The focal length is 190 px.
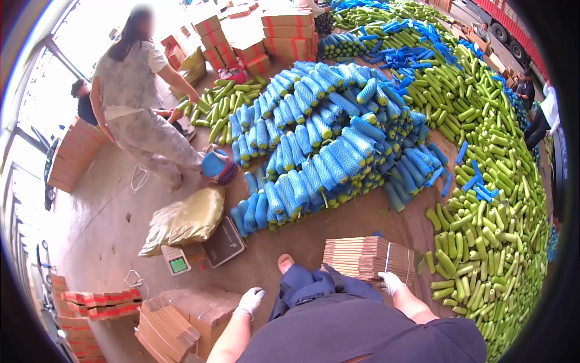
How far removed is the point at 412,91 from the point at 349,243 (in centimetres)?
143.4

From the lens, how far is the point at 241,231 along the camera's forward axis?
49.48 inches

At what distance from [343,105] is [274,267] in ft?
3.754

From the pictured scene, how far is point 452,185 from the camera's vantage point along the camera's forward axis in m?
1.004

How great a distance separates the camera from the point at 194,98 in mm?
1143

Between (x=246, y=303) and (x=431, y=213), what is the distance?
1294 mm

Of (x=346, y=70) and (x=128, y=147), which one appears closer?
(x=128, y=147)

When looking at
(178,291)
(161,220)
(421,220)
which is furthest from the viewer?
(161,220)

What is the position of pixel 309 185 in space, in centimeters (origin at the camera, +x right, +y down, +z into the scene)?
(15.4, 5.4, 104.3)

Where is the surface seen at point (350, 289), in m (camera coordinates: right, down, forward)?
(0.165, 0.273, 0.366)

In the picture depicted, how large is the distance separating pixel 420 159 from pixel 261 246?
1.224m

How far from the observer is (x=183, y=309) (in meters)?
0.673

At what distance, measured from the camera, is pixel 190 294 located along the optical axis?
87.3 cm

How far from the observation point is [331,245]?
818mm

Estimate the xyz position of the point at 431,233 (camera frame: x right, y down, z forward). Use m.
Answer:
(1.047, 0.410, 0.948)

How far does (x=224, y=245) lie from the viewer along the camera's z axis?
1184 millimetres

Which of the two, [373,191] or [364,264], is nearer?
[364,264]

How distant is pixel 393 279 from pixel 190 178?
1.593 meters

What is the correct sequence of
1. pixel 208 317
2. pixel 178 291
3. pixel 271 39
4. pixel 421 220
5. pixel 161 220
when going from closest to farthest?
pixel 208 317 → pixel 178 291 → pixel 421 220 → pixel 161 220 → pixel 271 39

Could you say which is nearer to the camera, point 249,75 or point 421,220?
point 421,220

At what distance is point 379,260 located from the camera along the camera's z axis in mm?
573

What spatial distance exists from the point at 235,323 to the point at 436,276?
1.336 m

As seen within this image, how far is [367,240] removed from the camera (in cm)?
64.0
